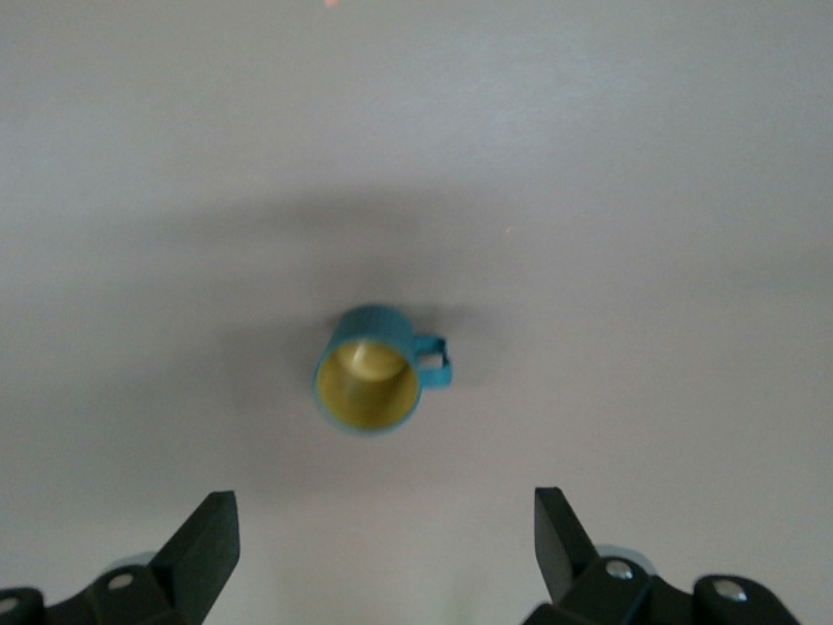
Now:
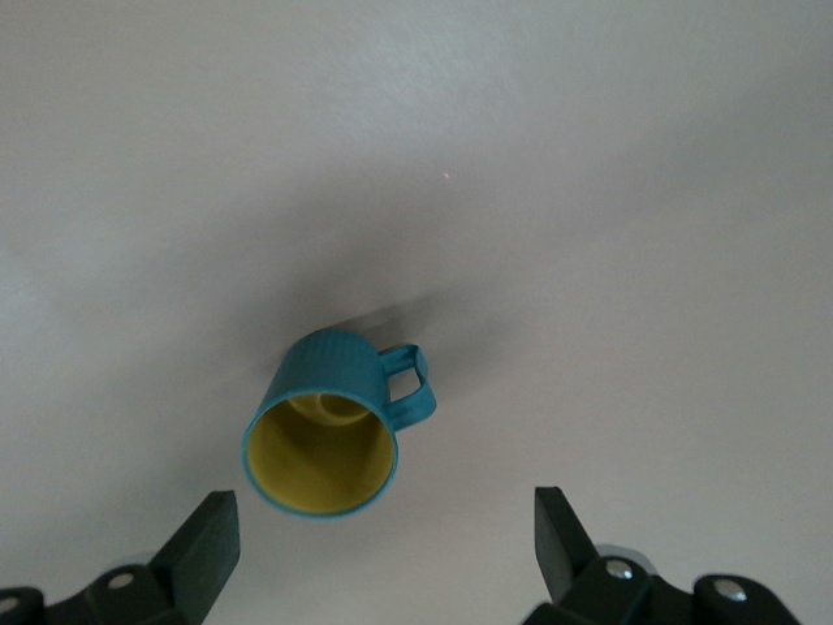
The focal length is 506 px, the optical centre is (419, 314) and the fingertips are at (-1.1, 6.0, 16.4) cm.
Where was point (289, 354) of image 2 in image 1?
[350, 315]
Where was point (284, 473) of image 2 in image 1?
[335, 390]
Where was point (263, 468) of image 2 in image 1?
[324, 383]
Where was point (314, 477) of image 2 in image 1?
[347, 402]
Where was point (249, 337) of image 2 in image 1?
[321, 293]
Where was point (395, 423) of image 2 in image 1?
[422, 383]
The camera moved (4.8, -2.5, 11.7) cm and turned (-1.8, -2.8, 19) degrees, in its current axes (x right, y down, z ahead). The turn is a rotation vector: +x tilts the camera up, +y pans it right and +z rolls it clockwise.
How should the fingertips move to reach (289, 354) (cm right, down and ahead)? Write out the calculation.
In image 1: (350, 315)
Lens distortion: small
With the camera's turn undone = (350, 315) rotated by (1.8, 2.8, -19) degrees = (376, 318)
Parallax in x = 376 − 289 = 87 px
Pixels from centre = 376 − 419 = -43 px
Depth = (focal length × move right − pixels from centre × move ahead) ÷ parallax = (506 × 4.8 − (-43) × 11.7) ÷ 87 = (2428.8 − (-503.1)) ÷ 87 = 2931.9 ÷ 87 = 33.7 cm
Right of the camera = (x − centre x) × depth ÷ focal length = (289 − 419) × 33.7 ÷ 506 = -8.7 cm
Down from the camera = (y − centre y) × depth ÷ focal length = (354 − 314) × 33.7 ÷ 506 = 2.7 cm
From the fingertips = (right, down, depth) − fingertips = (-8.7, 2.7, 33.7) − (-1.1, 6.0, 16.4) = (-7.6, -3.3, 17.3) cm
Is that point where the fingertips would close? no
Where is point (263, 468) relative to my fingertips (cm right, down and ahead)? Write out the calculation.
In image 1: (324, 383)
Lens distortion: small
With the camera's turn undone = (324, 383) rotated by (1.8, 2.8, -19) degrees = (374, 390)
Parallax in x = 374 − 263 = 111 px
Pixels from centre = 374 − 419 = -45 px
Depth = (focal length × move right − pixels from centre × move ahead) ÷ parallax = (506 × 4.8 − (-45) × 11.7) ÷ 111 = (2428.8 − (-526.5)) ÷ 111 = 2955.3 ÷ 111 = 26.6 cm
Right of the camera = (x − centre x) × depth ÷ focal length = (263 − 419) × 26.6 ÷ 506 = -8.2 cm
Down from the camera = (y − centre y) × depth ÷ focal length = (468 − 314) × 26.6 ÷ 506 = 8.1 cm
From the fingertips = (right, down, depth) − fingertips = (-8.2, 8.1, 26.6) − (-1.1, 6.0, 16.4) = (-7.1, 2.1, 10.2) cm
Is that point where the fingertips would close? no
